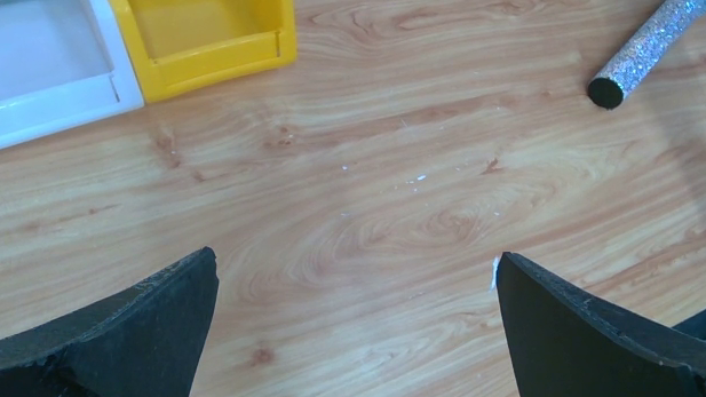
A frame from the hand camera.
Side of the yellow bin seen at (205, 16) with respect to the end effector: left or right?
left
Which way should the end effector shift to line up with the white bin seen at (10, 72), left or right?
left
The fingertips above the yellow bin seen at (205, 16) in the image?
no
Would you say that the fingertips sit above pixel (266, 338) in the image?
yes
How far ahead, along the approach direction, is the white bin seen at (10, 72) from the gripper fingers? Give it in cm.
21.0 cm
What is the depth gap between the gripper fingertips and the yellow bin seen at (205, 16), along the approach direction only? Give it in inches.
11.6 in
